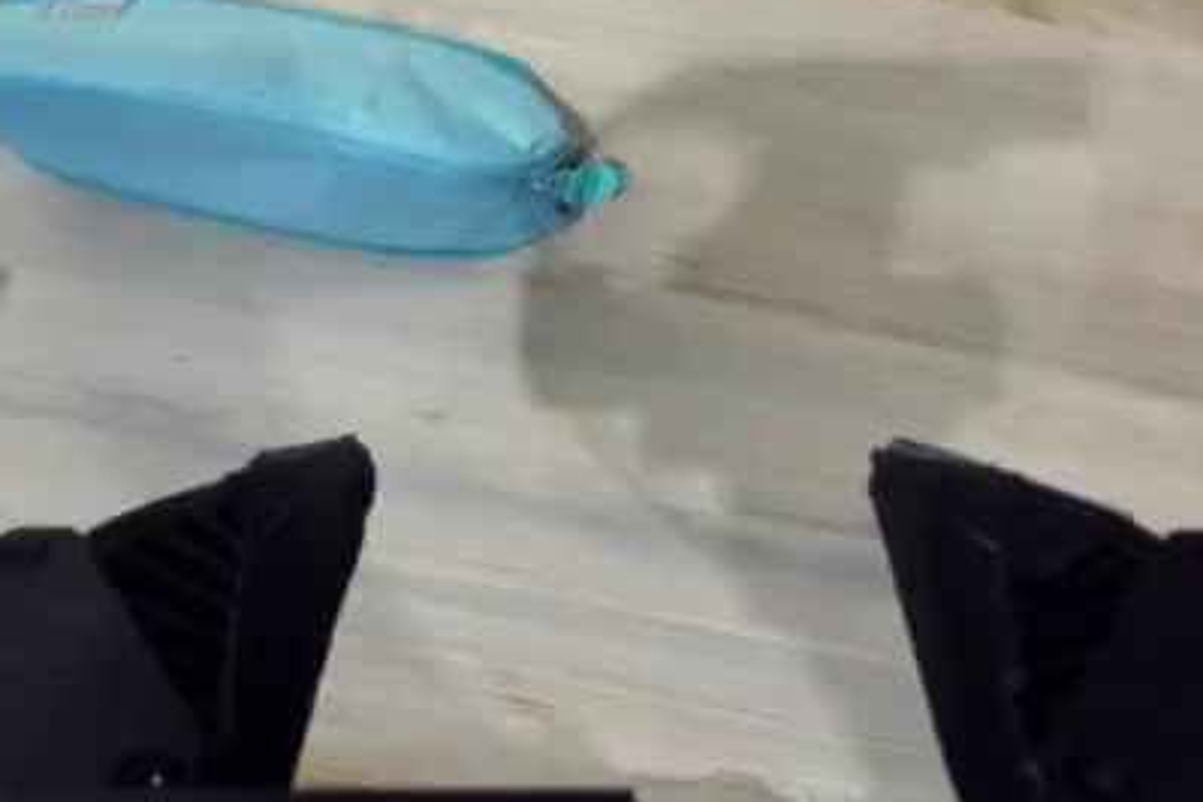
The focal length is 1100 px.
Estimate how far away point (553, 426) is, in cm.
47.7
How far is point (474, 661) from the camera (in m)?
0.50
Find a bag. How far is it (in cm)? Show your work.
Location: (339, 131)
Edge pixels: (244, 223), (287, 7)
Apparent size = √((287 - 244)² + (223 - 7)²) = 220 px
Actual size ≈ 8.2 cm
Distance = focal length · actual size / apparent size = 1100 · 8.2 / 220 = 41.0 cm
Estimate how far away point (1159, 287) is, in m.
0.46
